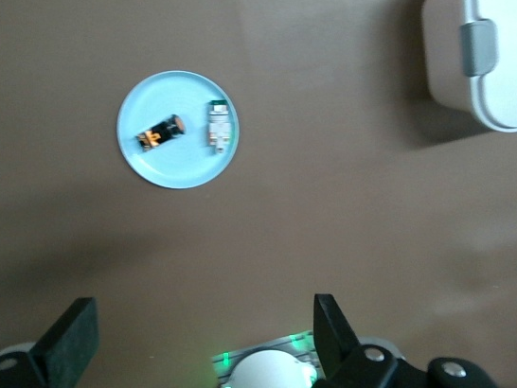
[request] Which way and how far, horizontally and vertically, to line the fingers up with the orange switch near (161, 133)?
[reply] Left 3.8 in and up 2.9 in.
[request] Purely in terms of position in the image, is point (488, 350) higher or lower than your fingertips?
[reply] Lower.
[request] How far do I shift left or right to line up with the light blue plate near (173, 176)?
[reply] Left 3.3 in.
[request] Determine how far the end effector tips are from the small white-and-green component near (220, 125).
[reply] 16.3 in.
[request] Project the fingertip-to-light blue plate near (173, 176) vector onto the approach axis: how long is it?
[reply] 17.2 in.
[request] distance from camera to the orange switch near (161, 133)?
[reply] 21.9 in.
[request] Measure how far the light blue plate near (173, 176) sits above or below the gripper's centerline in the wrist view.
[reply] Up 0.2 in.
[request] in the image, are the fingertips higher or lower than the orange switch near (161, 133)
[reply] Lower.
